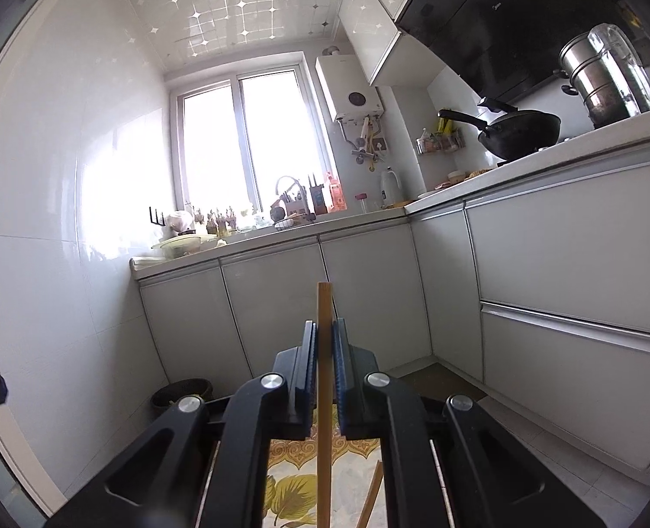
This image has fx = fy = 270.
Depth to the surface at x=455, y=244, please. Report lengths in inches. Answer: Depth: 32.3 inches.
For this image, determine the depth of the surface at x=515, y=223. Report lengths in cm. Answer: It's roughly 53.5 centimeters from the lens.
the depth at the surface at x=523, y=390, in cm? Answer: Its depth is about 56.2 centimeters.
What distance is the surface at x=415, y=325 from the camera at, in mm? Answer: I'd estimate 1127 millimeters.
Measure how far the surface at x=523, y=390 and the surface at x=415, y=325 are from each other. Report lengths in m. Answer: Around 0.603 meters, point to point.
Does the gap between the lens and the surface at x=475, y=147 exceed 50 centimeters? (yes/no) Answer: Yes.
